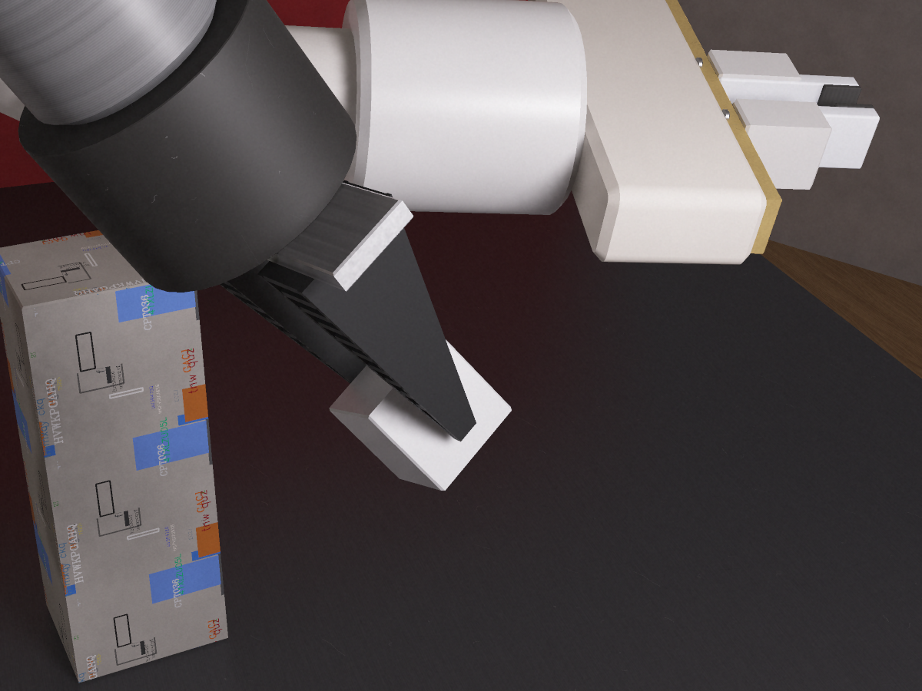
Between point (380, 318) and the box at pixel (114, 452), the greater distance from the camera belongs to the box at pixel (114, 452).
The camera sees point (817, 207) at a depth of 2.926 m.
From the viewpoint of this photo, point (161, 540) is 0.667 m away.
